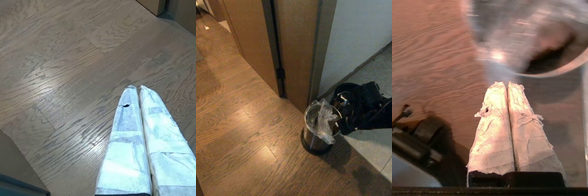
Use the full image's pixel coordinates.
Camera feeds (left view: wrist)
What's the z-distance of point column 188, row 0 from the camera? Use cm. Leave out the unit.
85.6
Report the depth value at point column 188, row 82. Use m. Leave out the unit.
0.833
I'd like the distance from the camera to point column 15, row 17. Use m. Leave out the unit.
1.082
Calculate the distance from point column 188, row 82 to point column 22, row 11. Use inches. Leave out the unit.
31.6
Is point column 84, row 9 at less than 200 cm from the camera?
yes
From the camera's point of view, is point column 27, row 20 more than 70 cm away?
yes
